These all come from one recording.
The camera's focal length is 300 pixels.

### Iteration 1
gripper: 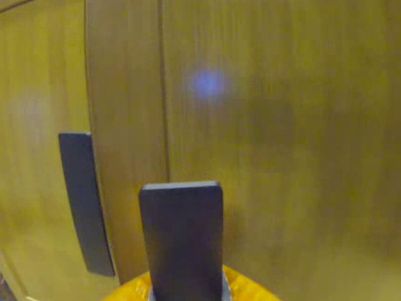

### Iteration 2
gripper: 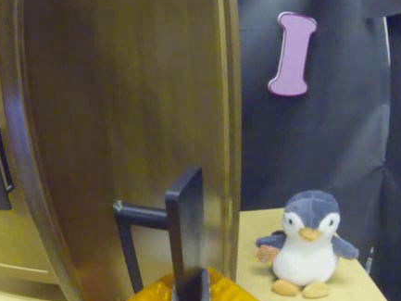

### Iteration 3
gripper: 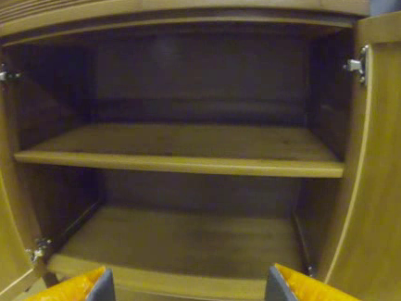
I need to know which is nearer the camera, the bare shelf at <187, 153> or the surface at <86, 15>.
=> surface at <86, 15>
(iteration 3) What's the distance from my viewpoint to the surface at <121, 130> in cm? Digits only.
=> 66.5
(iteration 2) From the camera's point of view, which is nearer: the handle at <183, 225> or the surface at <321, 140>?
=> handle at <183, 225>
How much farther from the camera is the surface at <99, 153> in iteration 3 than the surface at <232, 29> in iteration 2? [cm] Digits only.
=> 15.9
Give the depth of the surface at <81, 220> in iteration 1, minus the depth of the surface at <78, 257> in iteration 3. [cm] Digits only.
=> -37.7
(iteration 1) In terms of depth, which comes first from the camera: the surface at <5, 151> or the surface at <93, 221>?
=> surface at <93, 221>
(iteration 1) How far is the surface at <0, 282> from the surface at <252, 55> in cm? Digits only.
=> 60.2
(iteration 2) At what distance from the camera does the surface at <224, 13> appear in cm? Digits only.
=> 29.2
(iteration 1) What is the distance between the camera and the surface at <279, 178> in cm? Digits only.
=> 14.2
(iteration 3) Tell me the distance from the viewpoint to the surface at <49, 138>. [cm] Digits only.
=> 59.2
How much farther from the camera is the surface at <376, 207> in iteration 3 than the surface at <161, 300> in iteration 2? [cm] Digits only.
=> 18.6
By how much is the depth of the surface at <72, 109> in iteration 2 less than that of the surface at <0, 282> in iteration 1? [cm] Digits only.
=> 30.2
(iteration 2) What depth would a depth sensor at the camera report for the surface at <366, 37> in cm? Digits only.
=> 84.7
